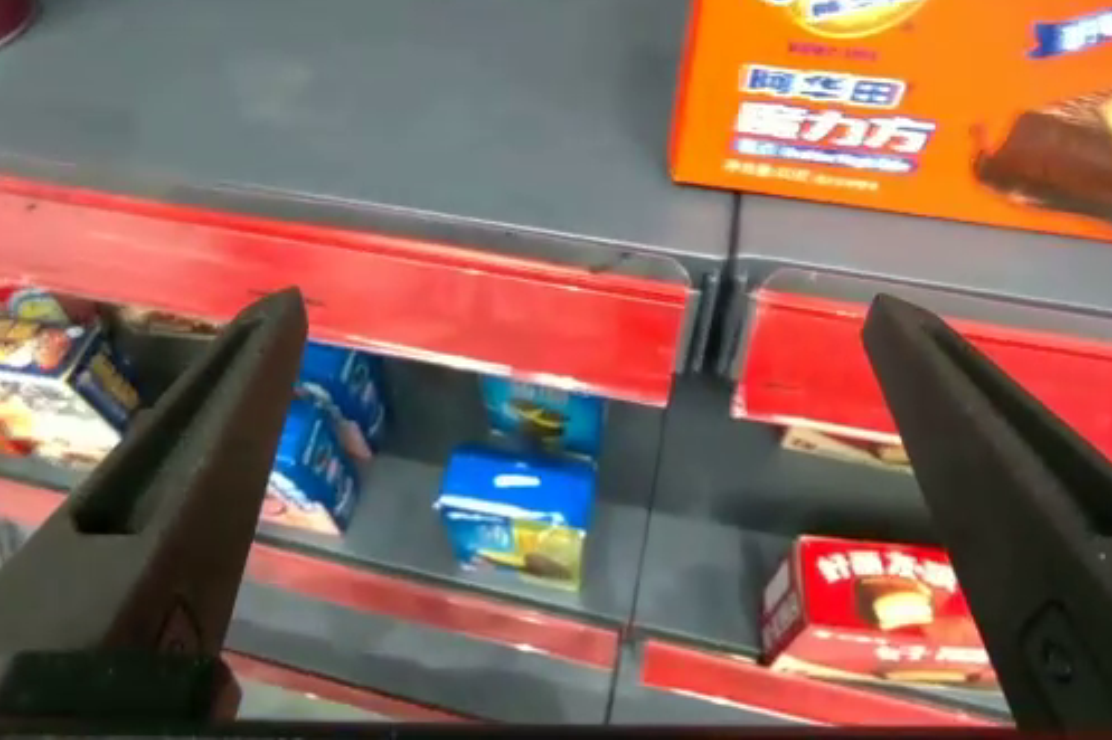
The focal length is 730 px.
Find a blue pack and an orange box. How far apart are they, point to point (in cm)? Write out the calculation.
Blue pack: pixel (513, 497), depth ~ 48.0 cm
Orange box: pixel (985, 79), depth ~ 17.4 cm
Difference across the image ~ 20.8 cm
Depth difference = 48.0 - 17.4 = 30.6 cm
Straight-line distance = sqrt(difference across the image**2 + depth difference**2) = sqrt(20.8**2 + 30.6**2) = 37.0 cm
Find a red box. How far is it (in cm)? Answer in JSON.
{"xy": [867, 615], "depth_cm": 44.4}
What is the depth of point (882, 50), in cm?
17.4
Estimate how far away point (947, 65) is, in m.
0.174
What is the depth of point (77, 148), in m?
0.246
